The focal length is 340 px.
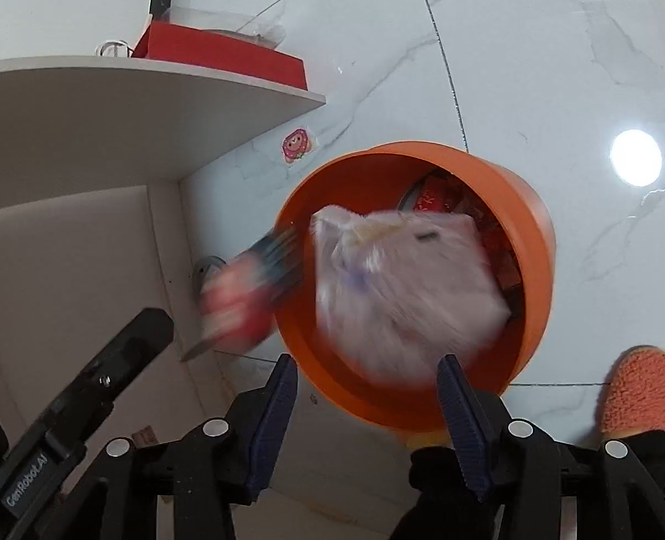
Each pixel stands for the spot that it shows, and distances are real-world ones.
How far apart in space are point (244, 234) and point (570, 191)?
63.2 cm

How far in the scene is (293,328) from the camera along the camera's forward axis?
302 mm

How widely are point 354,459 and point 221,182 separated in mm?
710

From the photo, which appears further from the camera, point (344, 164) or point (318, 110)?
point (318, 110)

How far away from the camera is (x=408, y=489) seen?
621 mm

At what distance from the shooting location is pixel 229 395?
958 mm

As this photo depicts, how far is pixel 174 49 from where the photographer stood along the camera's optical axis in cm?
34.2

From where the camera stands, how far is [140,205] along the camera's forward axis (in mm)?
805

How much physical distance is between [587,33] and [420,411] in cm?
51.3

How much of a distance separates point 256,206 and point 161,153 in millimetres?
234

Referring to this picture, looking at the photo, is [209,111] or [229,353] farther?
[229,353]

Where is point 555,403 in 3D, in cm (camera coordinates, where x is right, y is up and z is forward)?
(33.9, -20.5, 41.2)

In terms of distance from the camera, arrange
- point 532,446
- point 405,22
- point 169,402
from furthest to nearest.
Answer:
point 169,402 > point 405,22 > point 532,446

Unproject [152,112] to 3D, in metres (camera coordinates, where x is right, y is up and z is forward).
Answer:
(-0.259, 0.223, 0.400)

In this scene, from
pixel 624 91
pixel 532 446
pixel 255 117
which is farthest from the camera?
pixel 255 117

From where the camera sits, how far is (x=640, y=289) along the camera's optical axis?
1.030 feet

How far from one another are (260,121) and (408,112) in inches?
10.68

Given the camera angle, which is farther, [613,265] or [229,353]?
[229,353]

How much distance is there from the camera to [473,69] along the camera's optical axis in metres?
0.392

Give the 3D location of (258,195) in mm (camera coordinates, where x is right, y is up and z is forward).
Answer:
(-154, 154, 687)

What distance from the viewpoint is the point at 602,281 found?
348 millimetres

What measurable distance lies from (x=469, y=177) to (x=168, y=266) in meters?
0.855

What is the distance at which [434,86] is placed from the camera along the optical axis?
433mm
